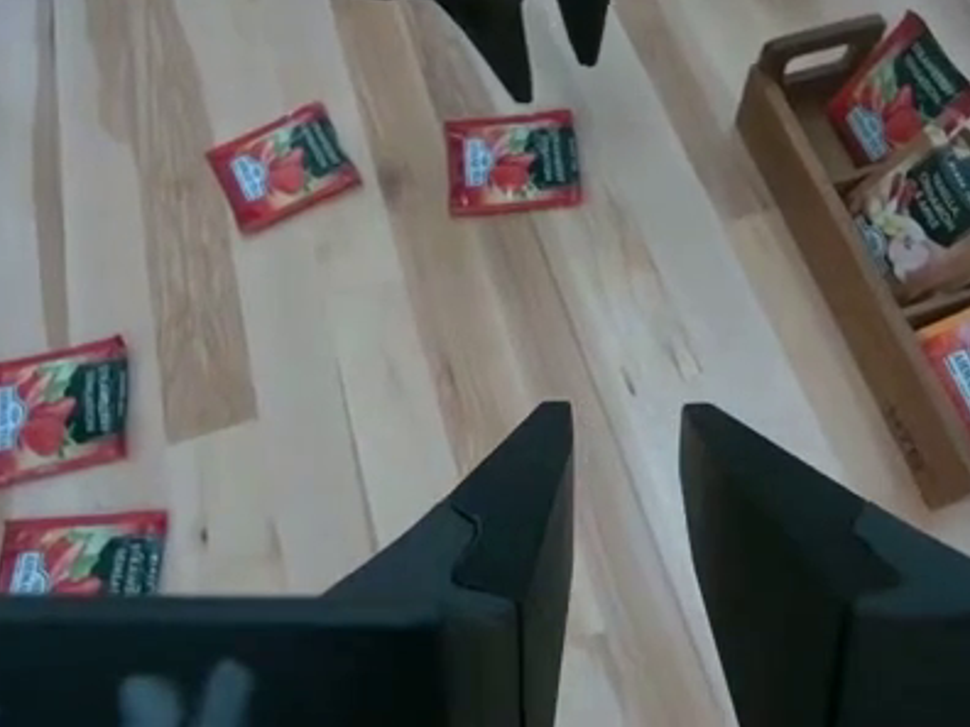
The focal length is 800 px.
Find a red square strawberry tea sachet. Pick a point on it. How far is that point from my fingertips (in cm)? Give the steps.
Where the fingertips would meet: pixel (629, 429), depth ≈ 10.9 cm
Red square strawberry tea sachet: pixel (513, 162), depth ≈ 46.1 cm
Ahead = object depth - fingertip depth = 46.1 - 10.9 = 35.2 cm
Right of the fingertips ≈ -3.3 cm
Down from the fingertips ≈ -9.5 cm
Total distance = √(ahead² + right² + down²) = √(35.2² + (-3.3)² + (-9.5)²) = 36.6 cm
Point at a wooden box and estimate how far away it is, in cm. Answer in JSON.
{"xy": [785, 130], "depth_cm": 41.5}
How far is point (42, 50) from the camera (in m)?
0.511
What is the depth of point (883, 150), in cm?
42.8
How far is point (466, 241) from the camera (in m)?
0.440
